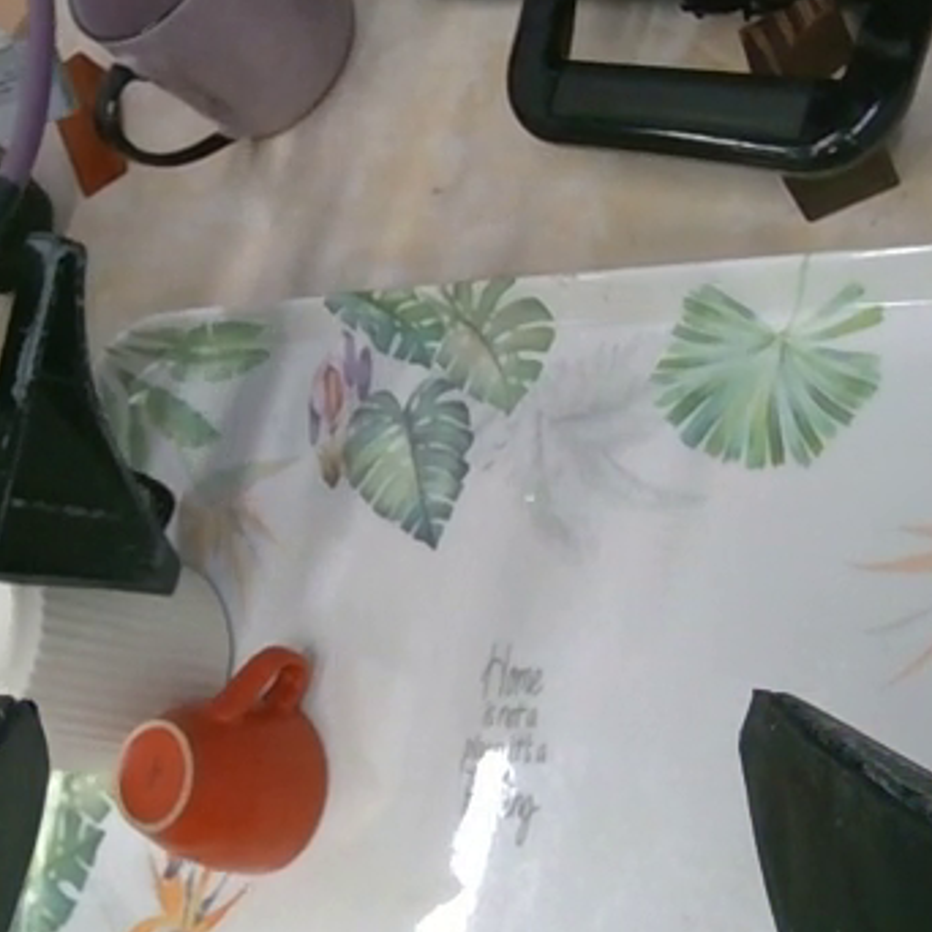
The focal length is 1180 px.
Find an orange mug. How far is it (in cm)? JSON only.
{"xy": [224, 761], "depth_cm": 39.9}
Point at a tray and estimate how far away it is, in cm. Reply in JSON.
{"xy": [900, 483], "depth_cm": 34.3}
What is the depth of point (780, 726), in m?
0.14
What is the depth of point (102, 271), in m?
0.57
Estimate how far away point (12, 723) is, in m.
0.14
